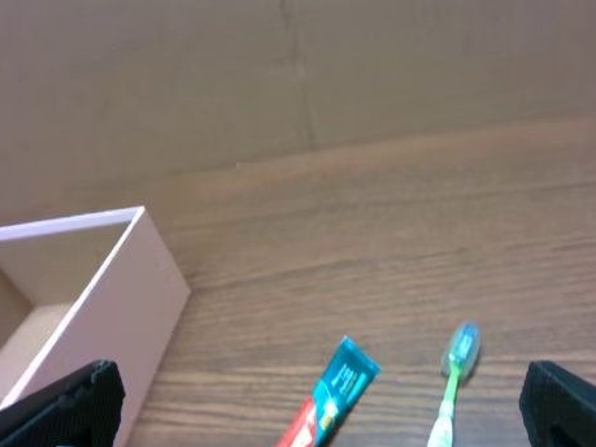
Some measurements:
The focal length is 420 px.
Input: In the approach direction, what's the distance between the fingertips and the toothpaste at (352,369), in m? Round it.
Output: Approx. 0.15 m
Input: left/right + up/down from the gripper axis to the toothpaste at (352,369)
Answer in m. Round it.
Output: Right: 0.02 m, down: 0.14 m
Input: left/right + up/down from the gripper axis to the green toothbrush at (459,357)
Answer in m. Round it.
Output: Right: 0.09 m, down: 0.12 m
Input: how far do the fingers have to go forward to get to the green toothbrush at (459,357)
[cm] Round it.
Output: Approx. 15 cm
